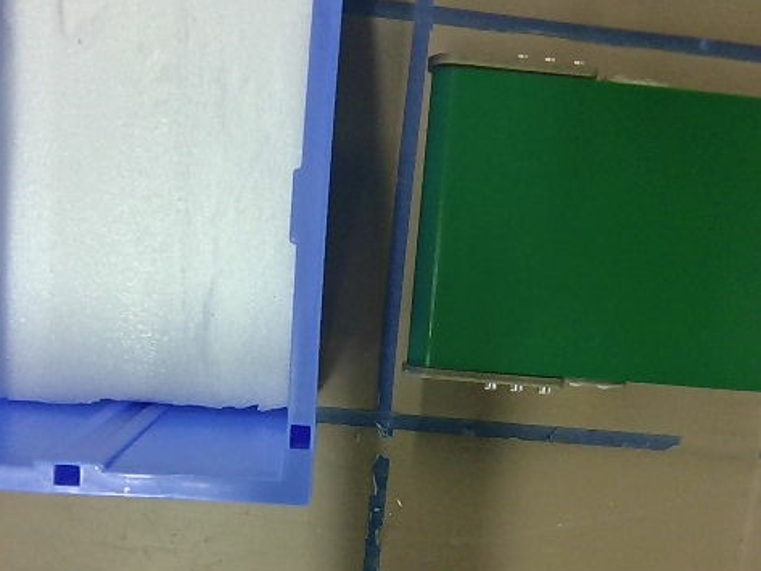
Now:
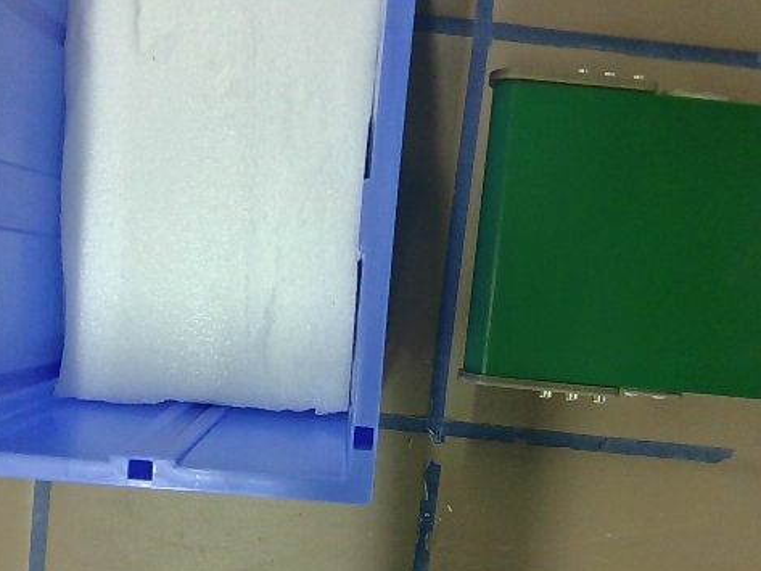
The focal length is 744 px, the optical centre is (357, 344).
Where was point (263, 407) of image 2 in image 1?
[203, 405]
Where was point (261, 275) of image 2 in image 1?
[198, 268]
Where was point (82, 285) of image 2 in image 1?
[10, 281]
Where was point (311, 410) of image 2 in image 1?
[253, 407]
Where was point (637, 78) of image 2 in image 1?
[577, 63]
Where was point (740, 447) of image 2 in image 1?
[687, 435]
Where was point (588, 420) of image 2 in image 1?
[535, 411]
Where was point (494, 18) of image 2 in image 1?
[435, 2]
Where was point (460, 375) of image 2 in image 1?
[404, 368]
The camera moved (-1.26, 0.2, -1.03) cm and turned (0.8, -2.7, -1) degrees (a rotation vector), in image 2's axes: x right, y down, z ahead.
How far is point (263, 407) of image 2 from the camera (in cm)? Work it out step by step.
Match in image 1: (203, 405)
Lens distortion: small
Corrected for the turn = (203, 405) rotated by (-0.8, 2.7, 1) degrees = (238, 413)
Disparity in x = 238 - 263 = -25 px
Pixels from centre = 238 - 357 = -119 px
Depth = (focal length * move right - pixels from centre * move ahead) / disparity = (744 * (-1.26) - (-119) * (-1.03)) / (-25) = (-937.44 - 122.57) / (-25) = -1060.01 / (-25) = 42.4 cm
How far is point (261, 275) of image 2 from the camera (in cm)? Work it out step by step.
Match in image 1: (198, 268)
Lens distortion: small
Corrected for the turn = (198, 268) rotated by (-0.8, 2.7, 1) degrees = (236, 277)
Disparity in x = 236 - 261 = -25 px
Pixels from centre = 236 - 357 = -121 px
Depth = (focal length * move right - pixels from centre * move ahead) / disparity = (744 * (-1.26) - (-121) * (-1.03)) / (-25) = (-937.44 - 124.63) / (-25) = -1062.07 / (-25) = 42.5 cm
